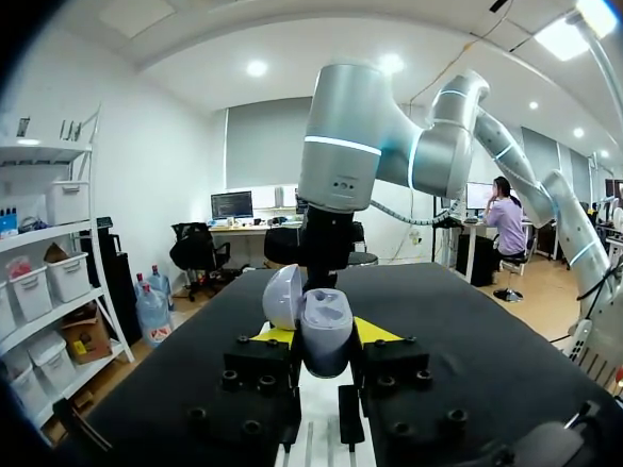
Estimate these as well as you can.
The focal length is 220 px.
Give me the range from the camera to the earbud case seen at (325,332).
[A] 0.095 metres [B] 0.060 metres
A

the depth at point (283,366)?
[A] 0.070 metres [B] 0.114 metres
A

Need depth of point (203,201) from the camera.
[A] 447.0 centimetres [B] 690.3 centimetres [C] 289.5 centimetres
C

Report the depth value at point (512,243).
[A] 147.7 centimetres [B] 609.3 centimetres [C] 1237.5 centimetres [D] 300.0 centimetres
A

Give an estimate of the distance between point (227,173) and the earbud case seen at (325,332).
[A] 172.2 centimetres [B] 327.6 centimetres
B

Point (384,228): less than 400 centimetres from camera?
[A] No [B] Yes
B

